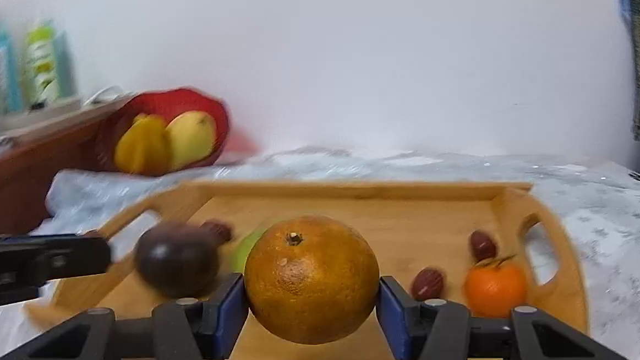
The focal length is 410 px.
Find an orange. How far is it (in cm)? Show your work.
Pixel: (312, 270)
Endpoints: (244, 279), (378, 279)
Size in the image = 378 - 244 = 134 px
Real size ≈ 4.4 cm
Depth = focal length · real size / size in the image = 410 · 4.4 / 134 = 13.5 cm
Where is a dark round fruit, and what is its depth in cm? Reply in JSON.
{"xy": [174, 258], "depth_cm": 26.8}
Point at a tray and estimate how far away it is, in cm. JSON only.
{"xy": [416, 225], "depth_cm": 35.4}
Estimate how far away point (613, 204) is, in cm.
37.2
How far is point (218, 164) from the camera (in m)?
0.653
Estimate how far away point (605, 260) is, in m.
0.272
